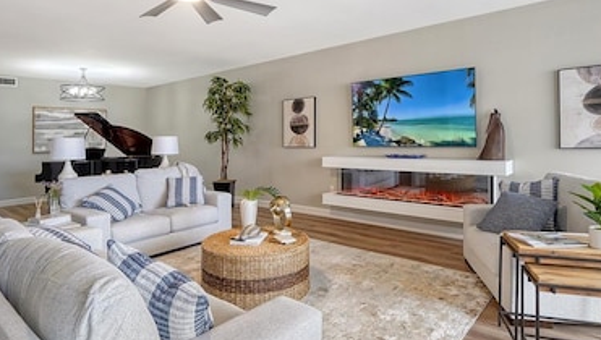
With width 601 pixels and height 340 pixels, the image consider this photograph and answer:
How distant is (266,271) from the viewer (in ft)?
8.68

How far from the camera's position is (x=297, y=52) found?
19.0 ft

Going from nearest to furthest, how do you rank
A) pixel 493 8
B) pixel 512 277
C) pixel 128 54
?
pixel 512 277 → pixel 493 8 → pixel 128 54

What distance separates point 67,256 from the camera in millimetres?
1169

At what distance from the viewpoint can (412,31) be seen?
15.3 ft

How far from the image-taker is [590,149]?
364 centimetres

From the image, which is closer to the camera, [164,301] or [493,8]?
[164,301]

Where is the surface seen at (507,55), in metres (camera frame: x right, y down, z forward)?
(2.24, -1.25, 4.02)

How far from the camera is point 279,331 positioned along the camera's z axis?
4.13 feet

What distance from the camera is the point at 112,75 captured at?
7.38 metres

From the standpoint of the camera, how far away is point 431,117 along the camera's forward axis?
4.59 meters

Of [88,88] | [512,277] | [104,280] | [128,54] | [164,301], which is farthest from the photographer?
[88,88]

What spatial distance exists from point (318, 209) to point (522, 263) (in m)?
3.74

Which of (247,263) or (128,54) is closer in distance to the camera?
(247,263)

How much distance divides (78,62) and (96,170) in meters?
1.85

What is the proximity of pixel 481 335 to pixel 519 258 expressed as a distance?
1.95 ft

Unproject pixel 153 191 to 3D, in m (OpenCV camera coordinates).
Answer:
(-1.67, 0.23, 4.28)

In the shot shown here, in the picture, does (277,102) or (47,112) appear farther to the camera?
(47,112)

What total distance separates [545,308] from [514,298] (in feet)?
1.01

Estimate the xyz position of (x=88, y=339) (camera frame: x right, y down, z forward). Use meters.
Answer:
(-0.51, 0.40, 0.93)

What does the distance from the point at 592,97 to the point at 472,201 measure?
5.02 feet

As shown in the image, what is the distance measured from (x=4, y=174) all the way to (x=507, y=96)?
854 cm

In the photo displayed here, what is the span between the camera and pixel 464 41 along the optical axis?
430 cm
